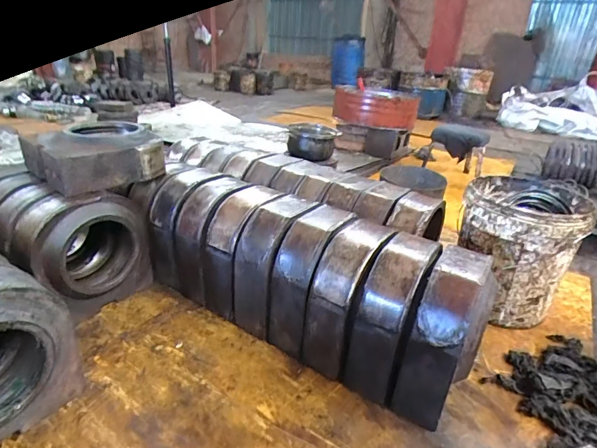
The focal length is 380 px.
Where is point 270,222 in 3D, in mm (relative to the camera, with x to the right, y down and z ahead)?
(-64, -2, 874)

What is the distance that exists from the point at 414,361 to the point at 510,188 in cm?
73.2

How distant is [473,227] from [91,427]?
990 mm

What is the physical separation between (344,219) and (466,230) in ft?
1.369

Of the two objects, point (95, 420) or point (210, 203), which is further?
point (210, 203)

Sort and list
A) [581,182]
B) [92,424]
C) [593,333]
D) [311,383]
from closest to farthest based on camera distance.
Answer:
[92,424], [311,383], [593,333], [581,182]

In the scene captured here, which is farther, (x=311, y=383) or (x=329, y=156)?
(x=329, y=156)

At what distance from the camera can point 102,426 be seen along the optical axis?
2.339ft

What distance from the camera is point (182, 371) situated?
2.740 feet

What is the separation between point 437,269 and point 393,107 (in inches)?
73.98

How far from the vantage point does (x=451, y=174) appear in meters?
2.342

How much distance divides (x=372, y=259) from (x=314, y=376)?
1.005ft

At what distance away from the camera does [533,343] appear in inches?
39.65

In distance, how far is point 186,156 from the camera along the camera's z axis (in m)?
1.428

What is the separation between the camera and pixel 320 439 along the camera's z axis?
2.342ft

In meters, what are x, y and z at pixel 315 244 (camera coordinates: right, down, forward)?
(0.036, 0.044, 0.822)

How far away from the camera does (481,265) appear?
735 millimetres

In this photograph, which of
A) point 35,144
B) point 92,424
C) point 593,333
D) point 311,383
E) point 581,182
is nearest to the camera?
point 92,424

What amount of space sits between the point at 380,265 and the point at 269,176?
584mm

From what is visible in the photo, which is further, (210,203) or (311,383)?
(210,203)

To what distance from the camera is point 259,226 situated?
2.864 feet

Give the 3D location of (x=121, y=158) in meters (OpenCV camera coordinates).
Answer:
(-0.436, -0.160, 0.945)

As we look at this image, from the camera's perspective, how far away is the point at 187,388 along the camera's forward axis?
2.617ft
